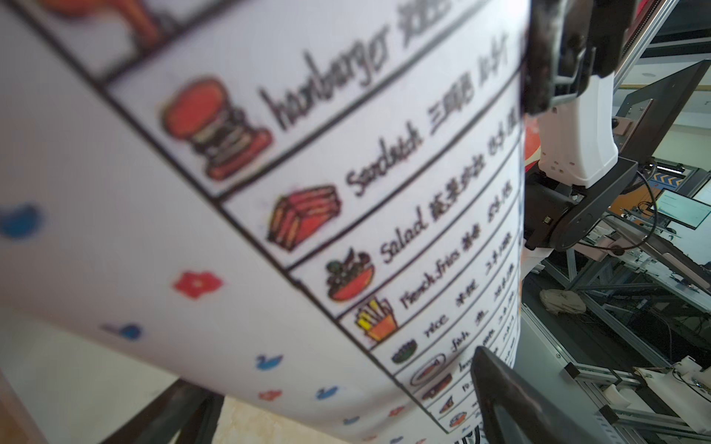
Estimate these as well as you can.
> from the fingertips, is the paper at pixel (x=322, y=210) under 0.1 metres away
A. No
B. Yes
B
